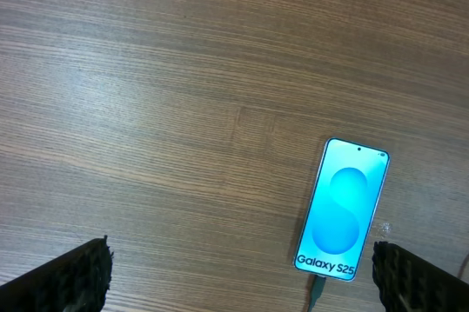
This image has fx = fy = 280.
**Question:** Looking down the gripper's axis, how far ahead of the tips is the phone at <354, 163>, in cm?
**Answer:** About 19 centimeters

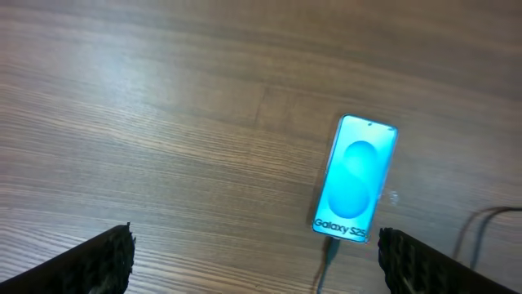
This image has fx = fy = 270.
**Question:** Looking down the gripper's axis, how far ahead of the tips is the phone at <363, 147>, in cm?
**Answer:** About 21 centimeters

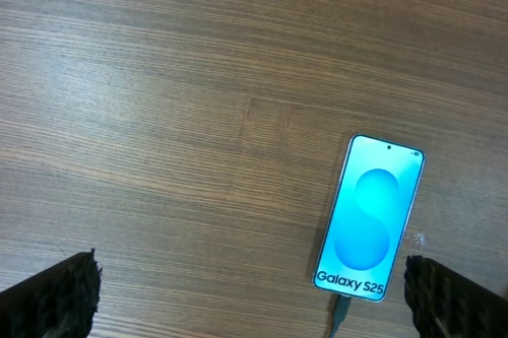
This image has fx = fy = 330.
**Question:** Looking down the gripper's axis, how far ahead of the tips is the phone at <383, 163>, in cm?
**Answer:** About 19 centimeters

